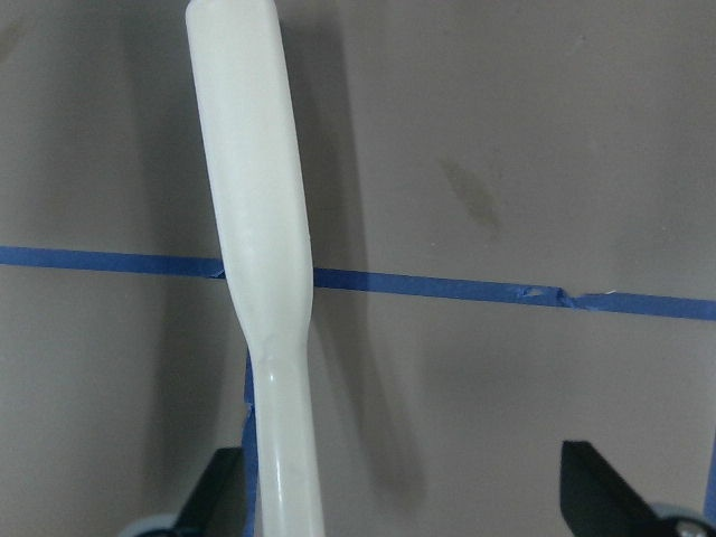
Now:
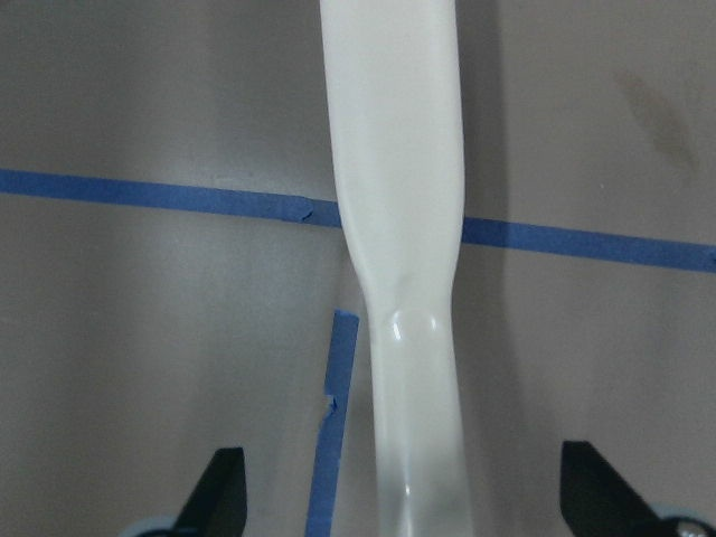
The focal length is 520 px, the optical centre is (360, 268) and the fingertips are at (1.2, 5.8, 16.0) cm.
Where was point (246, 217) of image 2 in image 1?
[177, 276]
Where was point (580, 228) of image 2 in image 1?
[419, 275]
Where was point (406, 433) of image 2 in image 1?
[277, 450]
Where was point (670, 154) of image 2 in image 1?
[481, 219]
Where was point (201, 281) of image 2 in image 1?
[147, 326]
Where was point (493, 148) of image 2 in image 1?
[355, 218]
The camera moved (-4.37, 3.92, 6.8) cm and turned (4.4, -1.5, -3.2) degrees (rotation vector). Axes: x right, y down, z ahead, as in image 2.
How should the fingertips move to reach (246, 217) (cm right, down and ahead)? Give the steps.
Match in image 1: (177, 276)
Lens distortion: small
Without the rotation = (177, 276) rotated by (-4.4, 1.5, 3.2) degrees = (190, 306)
Parallax in y = 306 - 217 = 89 px
Pixels from centre = 306 - 268 = 38 px
Depth = (focal length · move down - pixels from centre · move ahead) / parallax = (520 · 3.92 - 38 · 6.8) / 89 = (2038.4 - 258.4) / 89 = 1780 / 89 = 20.0 cm
Right of the camera = (x - centre x) · depth / focal length = (246 - 360) · 20.0 / 520 = -4.4 cm
Down from the camera = (y - centre y) · depth / focal length = (217 - 268) · 20.0 / 520 = -2.0 cm
Offset = (right, down, depth) - fingertips = (-4.4, -2.0, 20.0) - (1.2, 5.8, 16.0) = (-5.6, -7.8, 4.0) cm
If I closed now, would that point be between the fingertips? no
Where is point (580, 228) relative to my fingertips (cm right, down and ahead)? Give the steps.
Match in image 1: (419, 275)
Lens distortion: small
Without the rotation = (419, 275) rotated by (-4.4, 1.5, 3.2) degrees = (432, 319)
Parallax in x = 432 - 580 = -148 px
Pixels from centre = 432 - 360 = 72 px
Depth = (focal length · move right - pixels from centre · move ahead) / parallax = (520 · (-4.37) - 72 · 6.8) / (-148) = (-2272.4 - 489.6) / (-148) = -2762 / (-148) = 18.7 cm
Right of the camera = (x - centre x) · depth / focal length = (580 - 360) · 18.7 / 520 = 7.9 cm
Down from the camera = (y - centre y) · depth / focal length = (228 - 268) · 18.7 / 520 = -1.4 cm
Offset = (right, down, depth) - fingertips = (7.9, -1.4, 18.7) - (1.2, 5.8, 16.0) = (6.7, -7.2, 2.7) cm
If I closed now, would that point be between the fingertips? no
